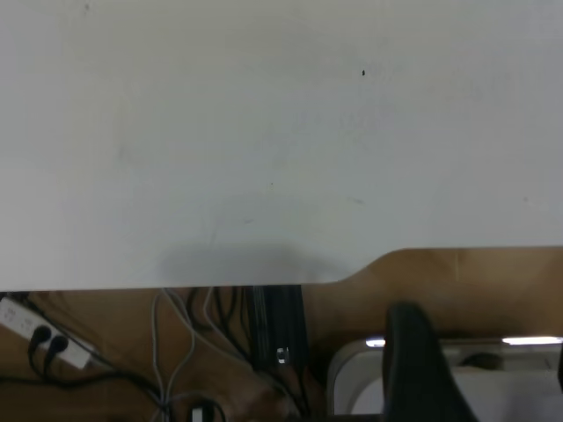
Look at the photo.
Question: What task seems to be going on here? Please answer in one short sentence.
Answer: No clear task is visible; the camera is just looking down over a mostly bare white surface.

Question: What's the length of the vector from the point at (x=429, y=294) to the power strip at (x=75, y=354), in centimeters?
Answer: About 78.1 cm.

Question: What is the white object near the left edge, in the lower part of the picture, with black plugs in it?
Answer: A power strip

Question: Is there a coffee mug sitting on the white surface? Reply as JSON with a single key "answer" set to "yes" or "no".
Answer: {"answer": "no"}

